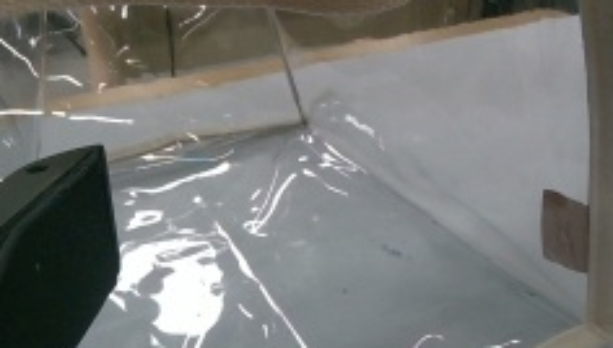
**Which one is farther, camera-wise: pixel (338, 297) or pixel (196, 201)?
A) pixel (196, 201)
B) pixel (338, 297)**
A

**Which one is farther, camera-wise: pixel (180, 312) or pixel (6, 273)?
A) pixel (180, 312)
B) pixel (6, 273)**
A

**Which one is farther, camera-wise: pixel (487, 299) or pixel (606, 79)?
A) pixel (606, 79)
B) pixel (487, 299)**
B

**Guess how far pixel (268, 245) is from the lens.
A) 187 mm
B) 279 mm**
B

**Estimate the true distance between pixel (487, 299) and pixel (180, 312).
A) 129 mm
B) 73 mm**
A

**How distant is pixel (606, 79) from pixel (268, 245)?
A) 86 mm
B) 170 mm
C) 22 mm
D) 44 mm**
B

